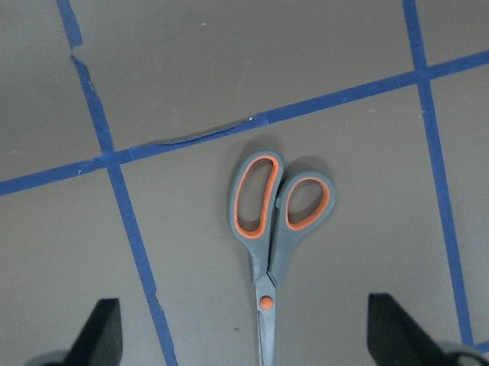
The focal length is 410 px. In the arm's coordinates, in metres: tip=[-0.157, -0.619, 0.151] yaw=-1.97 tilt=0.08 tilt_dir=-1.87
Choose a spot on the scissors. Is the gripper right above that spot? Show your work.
Scissors: pixel (271, 244)
Where the gripper would land: (212, 215)
Offset right in the picture ≈ 0.044 m
Offset up in the picture ≈ -0.023 m
Picture right, in the arm's axes = (cos(yaw), sin(yaw)) = (cos(-1.97), sin(-1.97)) = (-0.389, -0.921)
Picture up, in the arm's axes = (-sin(yaw), cos(yaw)) = (0.921, -0.389)
Move = offset right · picture right + offset up · picture up = 0.044 · (-0.389, -0.921) + (-0.023) · (0.921, -0.389) = (-0.038, -0.032) m
Goal = tip + move = (-0.157, -0.619) + (-0.038, -0.032) = (-0.195, -0.651) m
Length of the move = √((-0.038)² + (-0.032)²) = 0.050 m
Lined up (within 0.02 m)? 0.050 ≥ 0.02, so no
